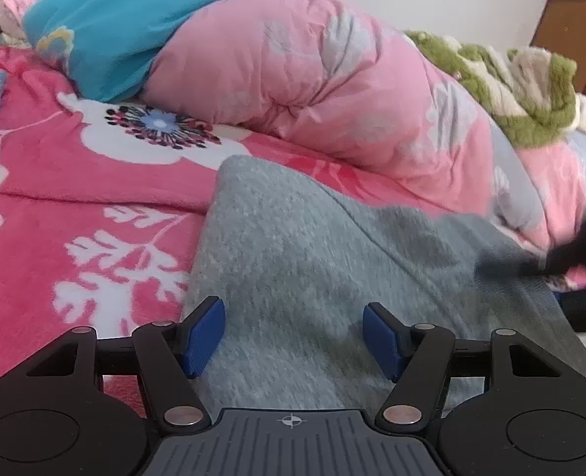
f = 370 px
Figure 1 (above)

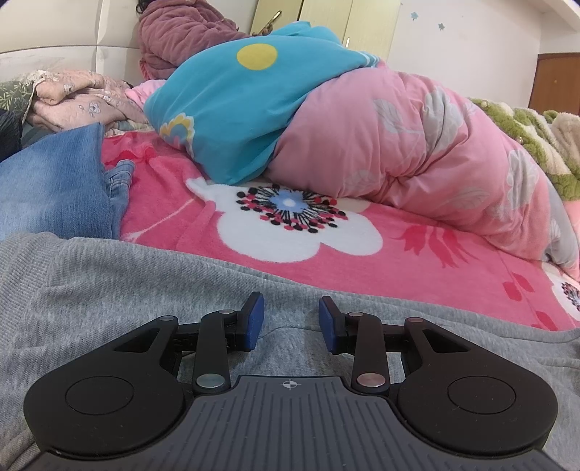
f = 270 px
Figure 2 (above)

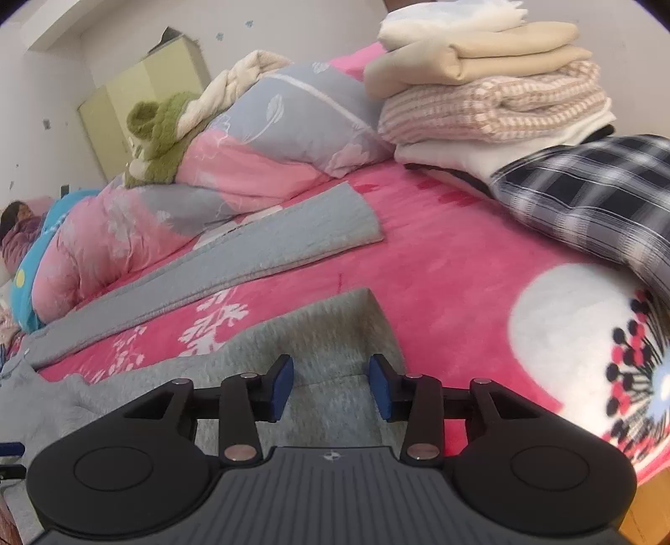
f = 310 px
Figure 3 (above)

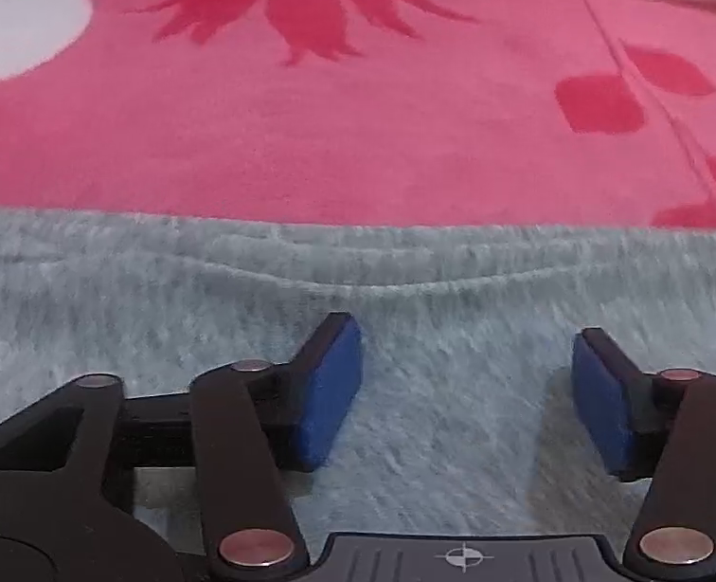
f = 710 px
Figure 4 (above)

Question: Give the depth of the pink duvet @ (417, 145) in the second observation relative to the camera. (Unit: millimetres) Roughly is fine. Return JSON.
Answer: {"result_mm": 329}

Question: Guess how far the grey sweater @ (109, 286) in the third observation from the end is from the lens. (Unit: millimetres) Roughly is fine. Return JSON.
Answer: {"result_mm": 111}

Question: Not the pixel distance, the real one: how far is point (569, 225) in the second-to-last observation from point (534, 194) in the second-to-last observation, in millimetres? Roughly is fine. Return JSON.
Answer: {"result_mm": 50}

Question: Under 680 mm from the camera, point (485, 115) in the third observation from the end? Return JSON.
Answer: {"result": true}

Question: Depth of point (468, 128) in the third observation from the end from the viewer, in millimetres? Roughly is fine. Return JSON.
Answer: {"result_mm": 320}

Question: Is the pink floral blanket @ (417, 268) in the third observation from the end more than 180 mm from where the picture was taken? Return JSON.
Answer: {"result": true}

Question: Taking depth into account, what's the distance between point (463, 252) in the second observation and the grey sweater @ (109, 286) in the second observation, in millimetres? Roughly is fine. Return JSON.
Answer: {"result_mm": 408}

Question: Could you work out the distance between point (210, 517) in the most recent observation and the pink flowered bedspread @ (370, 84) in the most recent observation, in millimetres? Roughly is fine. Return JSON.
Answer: {"result_mm": 213}

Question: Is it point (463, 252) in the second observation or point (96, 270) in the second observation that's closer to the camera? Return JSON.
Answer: {"result": "point (96, 270) in the second observation"}

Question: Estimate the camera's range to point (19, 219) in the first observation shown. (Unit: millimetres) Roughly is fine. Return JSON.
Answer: {"result_mm": 170}

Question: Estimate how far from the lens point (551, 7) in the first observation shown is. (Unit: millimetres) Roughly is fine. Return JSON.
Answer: {"result_mm": 1950}

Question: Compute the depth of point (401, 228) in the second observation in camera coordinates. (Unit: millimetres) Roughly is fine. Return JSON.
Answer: {"result_mm": 348}

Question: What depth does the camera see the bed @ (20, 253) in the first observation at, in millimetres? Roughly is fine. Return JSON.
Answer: {"result_mm": 151}

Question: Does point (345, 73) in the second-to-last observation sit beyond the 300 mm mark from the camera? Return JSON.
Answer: {"result": true}

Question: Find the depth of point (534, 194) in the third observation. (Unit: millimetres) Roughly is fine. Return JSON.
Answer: {"result_mm": 202}

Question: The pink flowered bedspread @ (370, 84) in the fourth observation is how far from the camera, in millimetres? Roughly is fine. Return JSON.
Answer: {"result_mm": 258}

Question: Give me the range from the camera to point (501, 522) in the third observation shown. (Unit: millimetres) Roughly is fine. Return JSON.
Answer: {"result_mm": 35}

